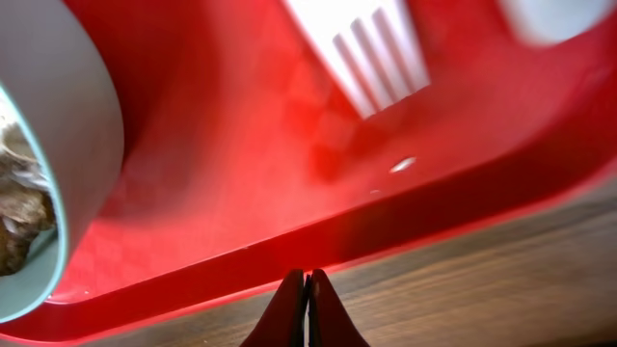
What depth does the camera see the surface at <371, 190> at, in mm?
115mm
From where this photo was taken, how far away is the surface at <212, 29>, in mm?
92mm
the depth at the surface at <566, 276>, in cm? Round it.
13cm
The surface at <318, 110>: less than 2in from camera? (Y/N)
N
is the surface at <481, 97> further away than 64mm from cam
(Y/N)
Y
